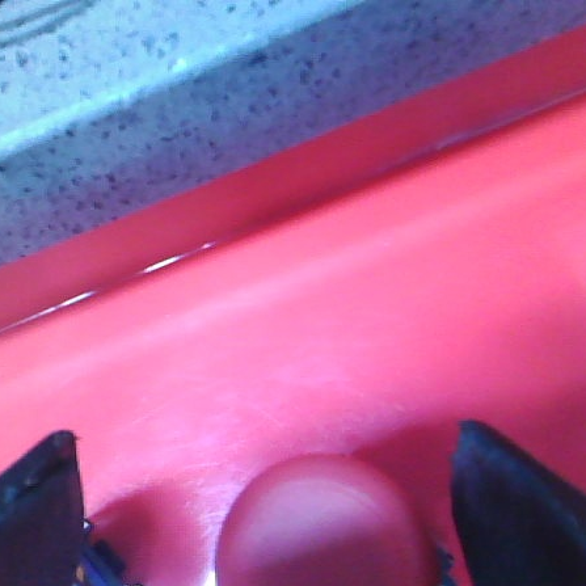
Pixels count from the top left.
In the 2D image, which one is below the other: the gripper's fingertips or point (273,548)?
point (273,548)

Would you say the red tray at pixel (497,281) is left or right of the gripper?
right

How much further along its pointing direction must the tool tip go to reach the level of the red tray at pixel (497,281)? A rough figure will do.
approx. 8 centimeters

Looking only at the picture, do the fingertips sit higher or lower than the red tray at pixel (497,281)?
lower

